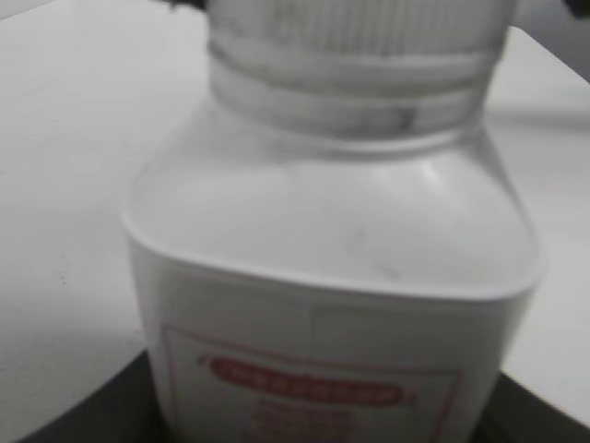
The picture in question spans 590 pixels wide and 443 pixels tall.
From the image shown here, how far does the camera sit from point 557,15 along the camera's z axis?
22.54 inches

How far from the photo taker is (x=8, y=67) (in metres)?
0.35

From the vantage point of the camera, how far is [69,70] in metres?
0.35

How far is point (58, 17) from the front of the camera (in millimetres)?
492

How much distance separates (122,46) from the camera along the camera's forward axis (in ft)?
1.34

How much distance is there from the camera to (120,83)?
0.33 meters

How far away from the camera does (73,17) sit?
1.610 ft

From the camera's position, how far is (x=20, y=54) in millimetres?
378
